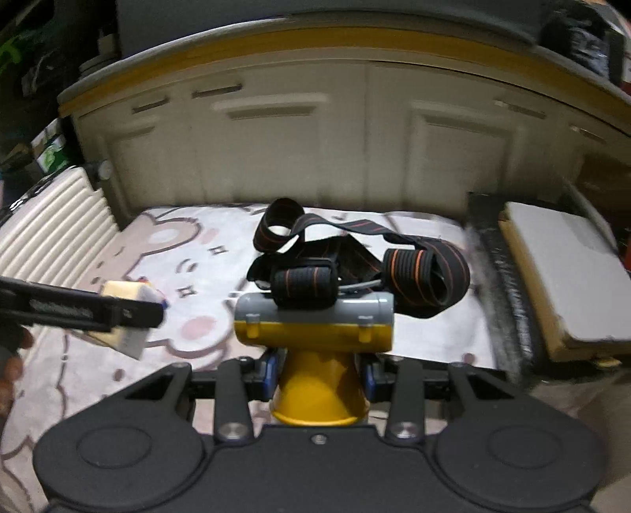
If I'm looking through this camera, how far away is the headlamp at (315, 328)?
10.5 centimeters
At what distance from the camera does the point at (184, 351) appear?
33.0 centimeters
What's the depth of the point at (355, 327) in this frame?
10.2 centimeters
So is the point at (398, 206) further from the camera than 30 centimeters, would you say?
yes
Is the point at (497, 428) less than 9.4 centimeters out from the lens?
yes
